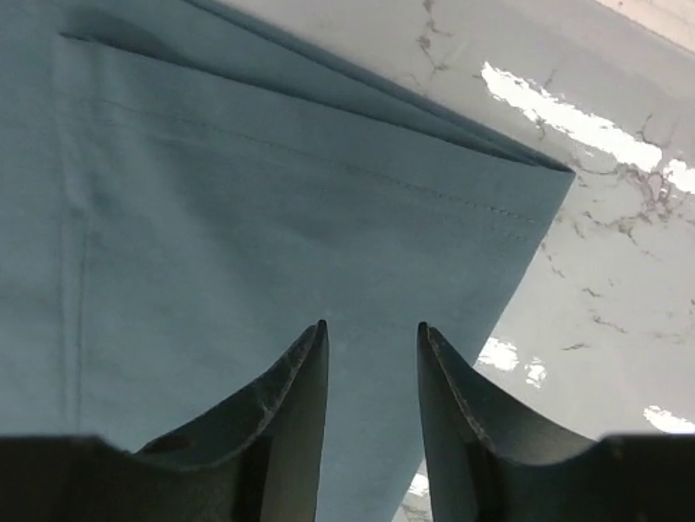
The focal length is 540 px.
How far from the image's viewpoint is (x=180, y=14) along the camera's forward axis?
6.31 inches

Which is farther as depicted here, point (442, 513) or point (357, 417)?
point (357, 417)

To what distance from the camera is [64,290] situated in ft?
0.668

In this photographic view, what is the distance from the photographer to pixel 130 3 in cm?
16.1

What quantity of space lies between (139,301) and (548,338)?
0.148 m

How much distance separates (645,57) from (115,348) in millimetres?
205

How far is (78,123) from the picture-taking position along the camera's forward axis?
178mm

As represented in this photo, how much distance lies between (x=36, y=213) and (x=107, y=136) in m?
0.041

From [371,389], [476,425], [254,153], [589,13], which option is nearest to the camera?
[476,425]

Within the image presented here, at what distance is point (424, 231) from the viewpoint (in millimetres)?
176

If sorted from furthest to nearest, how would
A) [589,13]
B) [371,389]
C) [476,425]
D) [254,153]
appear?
[371,389], [254,153], [589,13], [476,425]

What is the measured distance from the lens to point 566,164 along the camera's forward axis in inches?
6.36

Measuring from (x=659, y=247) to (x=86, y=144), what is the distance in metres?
0.188

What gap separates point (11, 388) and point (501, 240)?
0.202m

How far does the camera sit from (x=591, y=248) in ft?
0.559

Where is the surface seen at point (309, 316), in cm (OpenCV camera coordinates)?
(-1.3, 2.0, 19.4)

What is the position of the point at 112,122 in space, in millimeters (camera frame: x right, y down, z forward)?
(-75, -44, 176)

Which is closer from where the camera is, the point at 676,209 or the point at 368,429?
the point at 676,209

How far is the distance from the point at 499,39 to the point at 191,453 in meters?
0.135

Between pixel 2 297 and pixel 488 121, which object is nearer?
pixel 488 121

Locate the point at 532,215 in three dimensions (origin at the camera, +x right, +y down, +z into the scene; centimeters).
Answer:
(5.9, -1.4, 16.9)

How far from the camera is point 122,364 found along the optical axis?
0.214 m

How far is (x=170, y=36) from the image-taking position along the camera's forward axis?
0.163m
